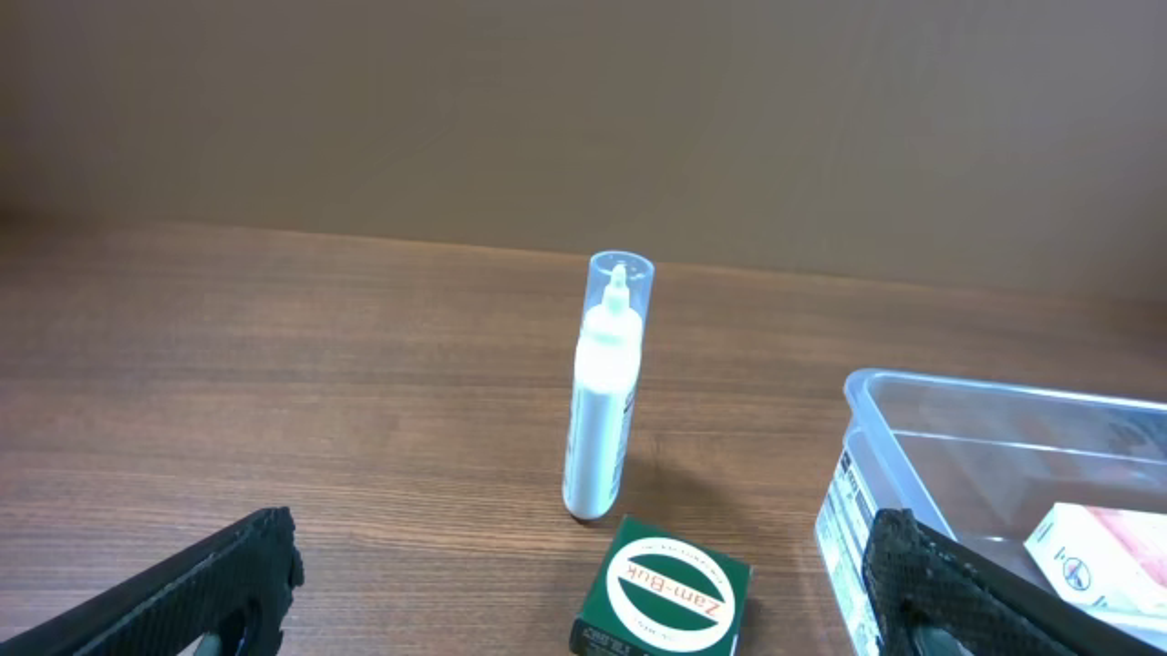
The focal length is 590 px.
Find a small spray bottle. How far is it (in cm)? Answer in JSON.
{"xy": [622, 272], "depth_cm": 27.1}
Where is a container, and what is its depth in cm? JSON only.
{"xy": [970, 452], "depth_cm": 30.8}
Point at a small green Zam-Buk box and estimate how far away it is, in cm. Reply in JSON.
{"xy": [666, 598], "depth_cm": 25.4}
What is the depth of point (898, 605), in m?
0.09
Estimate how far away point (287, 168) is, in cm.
58.2
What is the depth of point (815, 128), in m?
0.57
